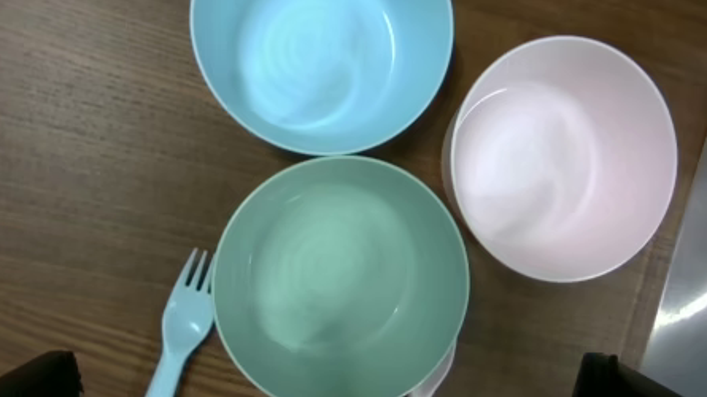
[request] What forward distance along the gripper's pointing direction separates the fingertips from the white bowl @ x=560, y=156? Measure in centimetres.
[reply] 20.4 cm
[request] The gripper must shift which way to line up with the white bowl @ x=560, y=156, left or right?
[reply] Right
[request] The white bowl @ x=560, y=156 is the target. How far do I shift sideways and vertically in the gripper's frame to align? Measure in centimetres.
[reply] Right 13.2 cm, down 3.8 cm
